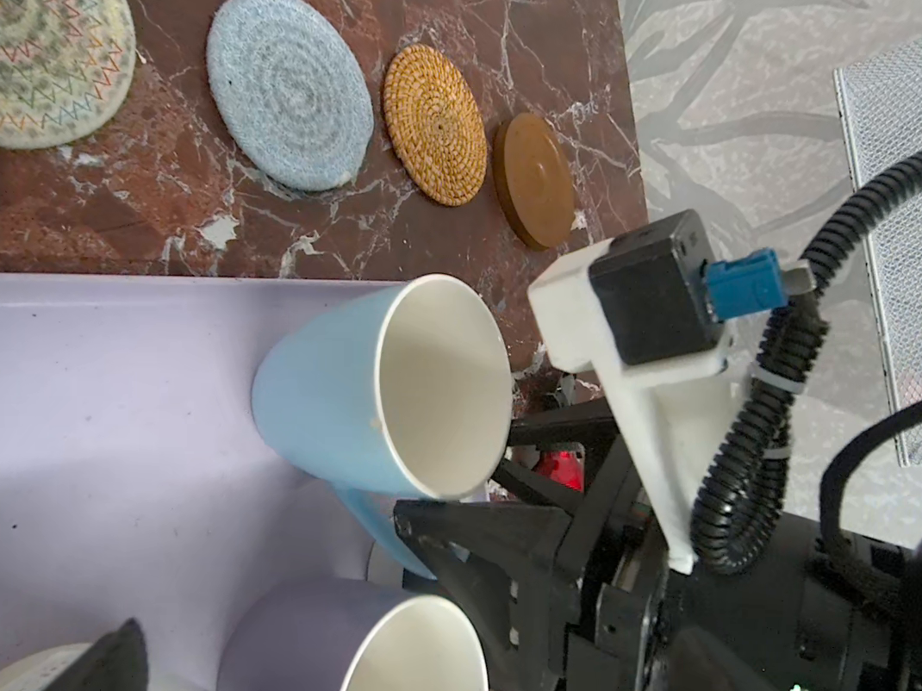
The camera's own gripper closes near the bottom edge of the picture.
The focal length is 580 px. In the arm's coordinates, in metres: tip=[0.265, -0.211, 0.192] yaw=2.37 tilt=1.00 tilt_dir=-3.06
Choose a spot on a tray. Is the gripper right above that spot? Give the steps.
Tray: at (65, 490)
Where the gripper would land: (51, 560)
Error right in the image ≈ 0.002 m
Error up in the image ≈ 0.024 m
Image right, in the arm's axes = (cos(yaw), sin(yaw)) = (cos(2.37), sin(2.37)) = (-0.717, 0.697)
Image up, in the arm's axes = (-sin(yaw), cos(yaw)) = (-0.697, -0.717)
Move = error right × image right + error up × image up = 0.002 × (-0.717, 0.697) + 0.024 × (-0.697, -0.717) = (-0.018, -0.016) m
Goal = tip + move = (0.265, -0.211) + (-0.018, -0.016) = (0.247, -0.227) m
Length of the move = √((-0.018)² + (-0.016)²) = 0.024 m
Lined up (within 0.02 m)? 0.024 ≥ 0.02, so no
